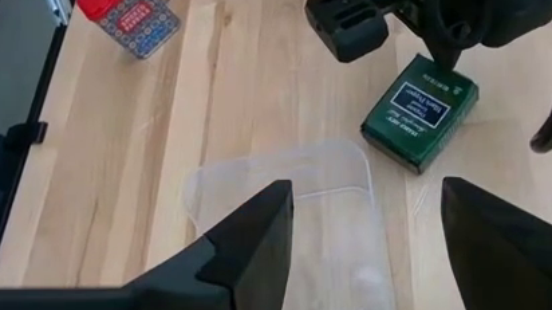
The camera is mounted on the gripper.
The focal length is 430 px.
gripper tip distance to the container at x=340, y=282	25 cm
